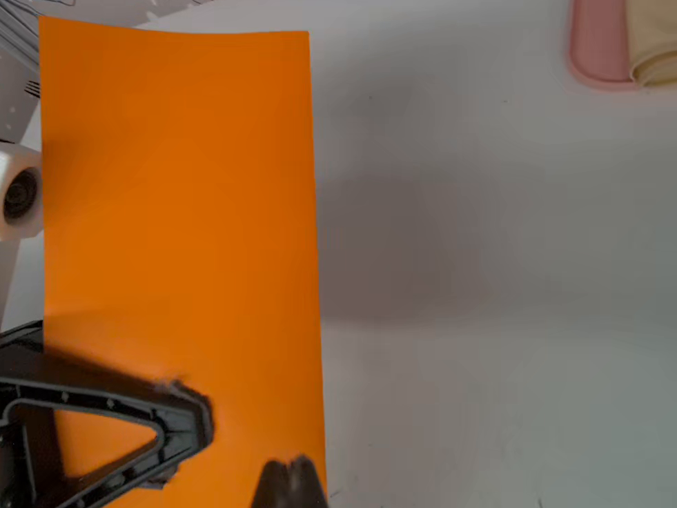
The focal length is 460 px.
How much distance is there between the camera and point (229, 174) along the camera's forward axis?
16.8cm

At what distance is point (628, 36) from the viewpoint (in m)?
0.334

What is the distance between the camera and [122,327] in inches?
6.54

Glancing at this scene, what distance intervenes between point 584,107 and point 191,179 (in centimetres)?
30.0

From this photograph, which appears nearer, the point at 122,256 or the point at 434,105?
the point at 122,256

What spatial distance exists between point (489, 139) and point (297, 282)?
24.8 centimetres

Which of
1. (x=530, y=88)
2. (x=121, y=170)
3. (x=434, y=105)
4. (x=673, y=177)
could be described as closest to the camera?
(x=121, y=170)

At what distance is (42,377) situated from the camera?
152 millimetres

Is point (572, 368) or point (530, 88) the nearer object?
point (572, 368)

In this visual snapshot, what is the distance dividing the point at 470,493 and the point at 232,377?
0.189 meters

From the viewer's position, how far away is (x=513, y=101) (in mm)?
370

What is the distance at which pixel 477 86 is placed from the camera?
0.386 meters

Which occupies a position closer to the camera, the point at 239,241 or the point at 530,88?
the point at 239,241

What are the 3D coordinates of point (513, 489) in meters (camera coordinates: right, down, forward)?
(0.096, 0.123, 0.289)

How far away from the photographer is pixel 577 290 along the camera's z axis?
311 mm

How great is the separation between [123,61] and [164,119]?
0.082ft

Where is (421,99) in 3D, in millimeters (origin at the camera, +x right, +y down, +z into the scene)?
(69, -125, 403)

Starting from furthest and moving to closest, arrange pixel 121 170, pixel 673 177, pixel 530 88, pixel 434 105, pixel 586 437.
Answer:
pixel 434 105
pixel 530 88
pixel 673 177
pixel 586 437
pixel 121 170

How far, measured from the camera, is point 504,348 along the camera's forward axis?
0.315 m

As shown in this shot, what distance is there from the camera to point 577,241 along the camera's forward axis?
1.049 ft

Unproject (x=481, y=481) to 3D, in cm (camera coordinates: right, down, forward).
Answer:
(8.1, 12.2, 29.5)

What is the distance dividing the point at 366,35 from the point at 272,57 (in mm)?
316
